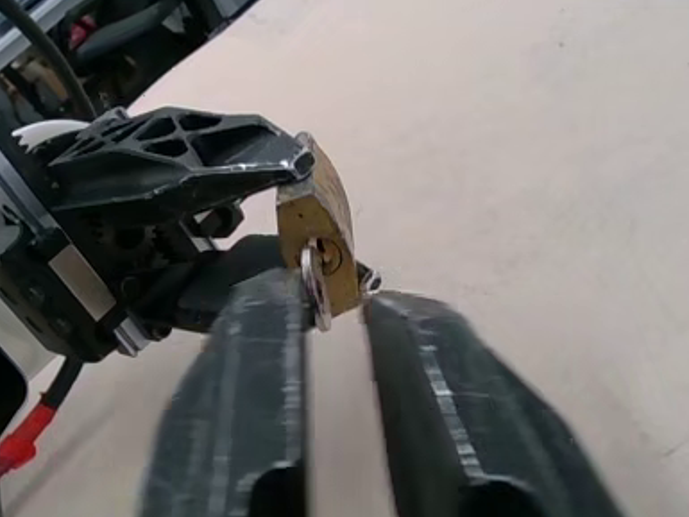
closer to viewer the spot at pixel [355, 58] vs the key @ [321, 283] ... The key @ [321, 283]
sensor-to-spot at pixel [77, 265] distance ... 163 millimeters
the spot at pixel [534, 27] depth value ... 373 millimeters
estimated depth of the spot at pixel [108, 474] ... 287 millimeters
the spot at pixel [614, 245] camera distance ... 243 millimeters
